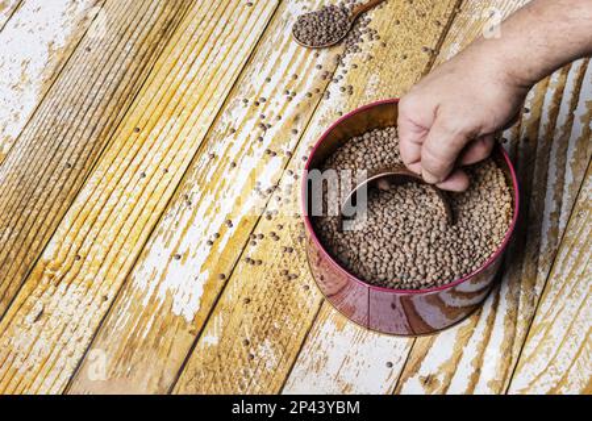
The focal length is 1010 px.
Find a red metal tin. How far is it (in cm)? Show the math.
Pixel: (384, 299)
Endpoints: (334, 125), (432, 330)
Span in the image = √((432 − 334)² + (330 − 125)²) = 227 px
Actual span ≈ 19.0 cm
Distance from the camera = focal length × actual span / span in the image = 1010 × 19.0 / 227 = 84.5 cm
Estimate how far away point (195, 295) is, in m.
0.92
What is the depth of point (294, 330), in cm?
89.5
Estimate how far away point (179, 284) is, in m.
0.92
